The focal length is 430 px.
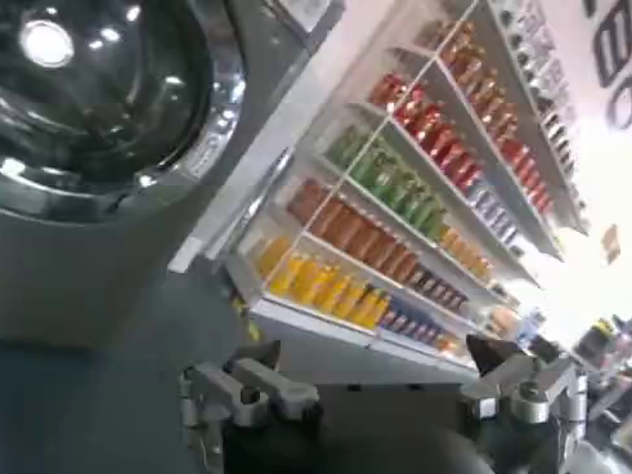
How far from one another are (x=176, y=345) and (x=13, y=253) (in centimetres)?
59.0

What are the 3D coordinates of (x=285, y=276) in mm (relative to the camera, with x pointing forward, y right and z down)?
(1896, -131, 173)

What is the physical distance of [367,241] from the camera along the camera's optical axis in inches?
82.50

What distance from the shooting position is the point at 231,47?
2.798ft

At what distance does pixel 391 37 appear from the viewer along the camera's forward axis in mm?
1745

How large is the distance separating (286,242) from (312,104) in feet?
1.960

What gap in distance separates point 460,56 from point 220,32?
1.310 metres

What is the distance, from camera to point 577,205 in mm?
2829

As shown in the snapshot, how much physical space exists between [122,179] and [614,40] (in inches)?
121.64

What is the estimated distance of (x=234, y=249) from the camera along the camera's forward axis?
78.49 inches

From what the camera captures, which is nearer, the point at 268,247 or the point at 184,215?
the point at 184,215

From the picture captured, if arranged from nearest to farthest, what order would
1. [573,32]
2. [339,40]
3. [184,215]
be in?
1. [184,215]
2. [339,40]
3. [573,32]

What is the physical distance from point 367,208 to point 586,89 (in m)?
1.891

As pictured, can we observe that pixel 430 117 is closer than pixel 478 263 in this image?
Yes

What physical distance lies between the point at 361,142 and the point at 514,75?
831 millimetres

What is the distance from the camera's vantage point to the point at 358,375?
6.730 feet

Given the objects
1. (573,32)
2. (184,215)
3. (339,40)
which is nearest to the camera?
(184,215)

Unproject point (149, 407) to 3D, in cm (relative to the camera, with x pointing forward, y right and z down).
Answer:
(107.4, -40.4, 41.8)

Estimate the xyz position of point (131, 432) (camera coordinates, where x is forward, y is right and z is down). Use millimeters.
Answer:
(975, -406, 433)

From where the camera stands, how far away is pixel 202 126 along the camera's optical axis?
35.05 inches

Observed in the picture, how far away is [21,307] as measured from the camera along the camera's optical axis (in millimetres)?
958

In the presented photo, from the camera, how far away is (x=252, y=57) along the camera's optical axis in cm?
92.7
